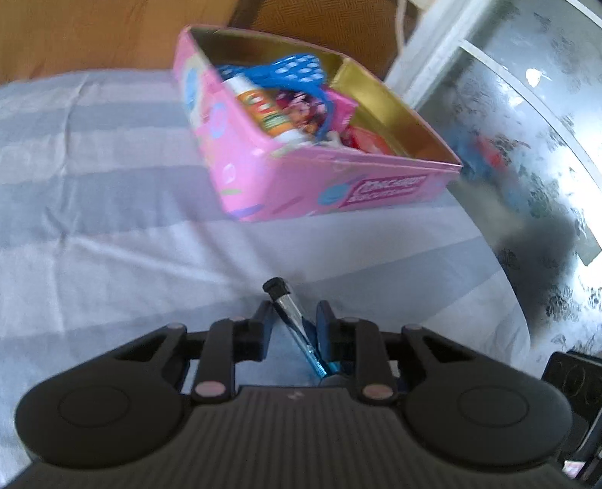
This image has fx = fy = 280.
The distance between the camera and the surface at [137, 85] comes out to 0.26 m.
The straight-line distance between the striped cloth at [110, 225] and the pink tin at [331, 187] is 0.16 m.
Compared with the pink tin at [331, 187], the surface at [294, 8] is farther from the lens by 0.10 m.
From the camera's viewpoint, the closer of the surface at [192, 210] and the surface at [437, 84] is the surface at [192, 210].
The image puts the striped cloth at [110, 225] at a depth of 0.15 m.
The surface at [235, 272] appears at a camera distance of 0.17 m.
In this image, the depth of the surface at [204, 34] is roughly 0.29 m.
